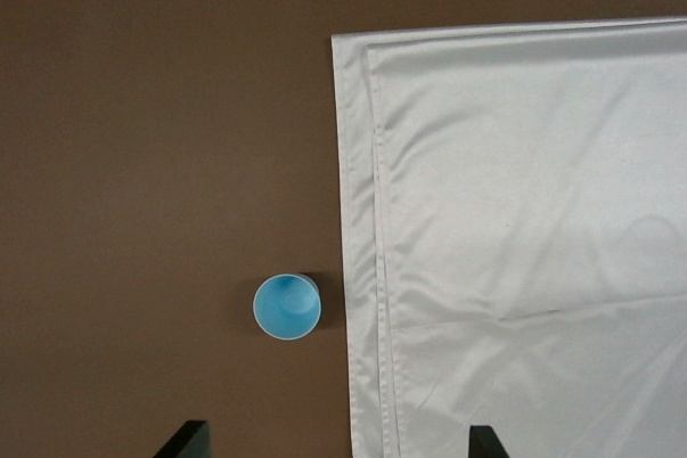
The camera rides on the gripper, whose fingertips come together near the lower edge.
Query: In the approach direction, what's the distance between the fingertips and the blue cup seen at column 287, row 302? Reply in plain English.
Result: The axial distance from the jaws to the blue cup seen at column 287, row 302 is 0.419 metres.
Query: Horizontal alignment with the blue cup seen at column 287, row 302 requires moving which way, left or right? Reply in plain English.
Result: In this image, the blue cup seen at column 287, row 302 sits on the gripper's left.
